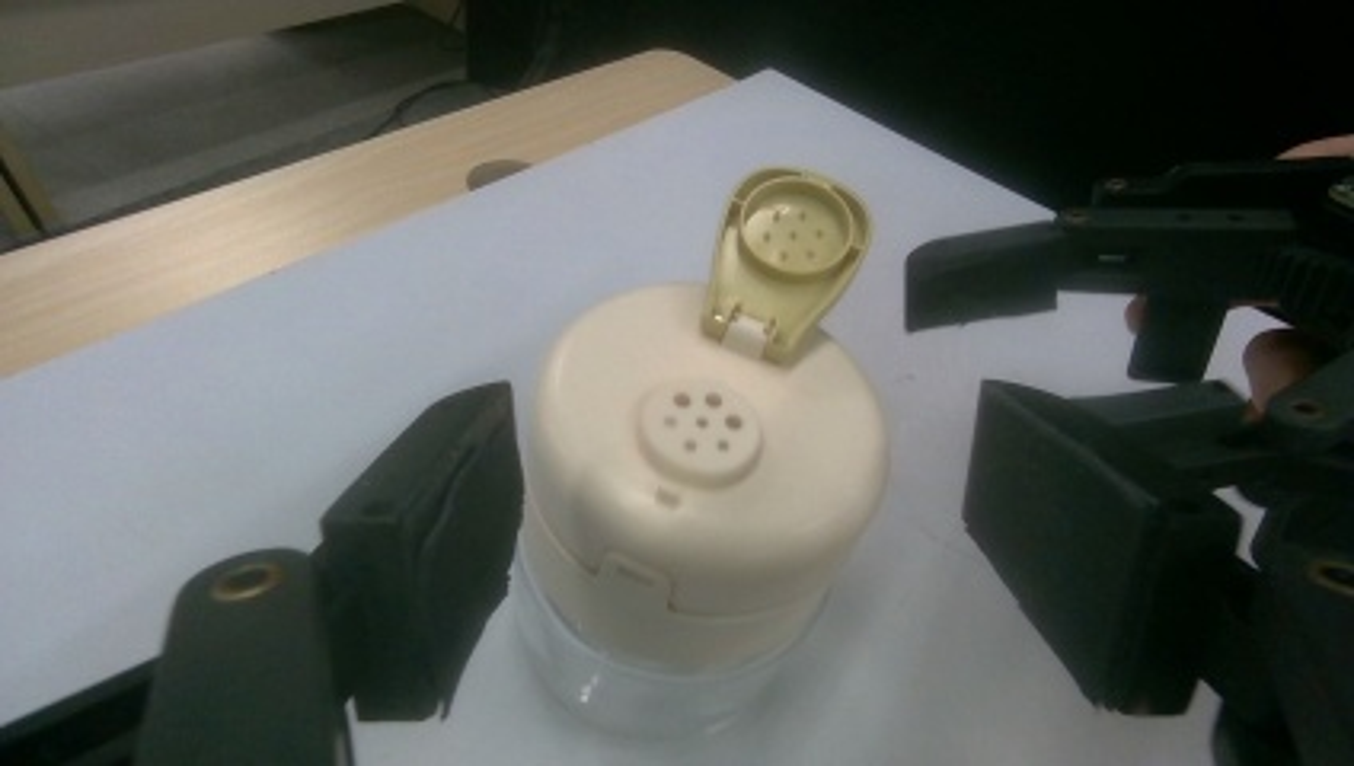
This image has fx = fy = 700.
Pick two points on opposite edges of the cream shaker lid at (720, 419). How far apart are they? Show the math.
True size ≈ 7.4 cm
Endpoints: (534, 419), (882, 419)
Size in pixels = 882 - 534 = 348 px
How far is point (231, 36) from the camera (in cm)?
125.3
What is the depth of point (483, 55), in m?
1.555
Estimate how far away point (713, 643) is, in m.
0.146
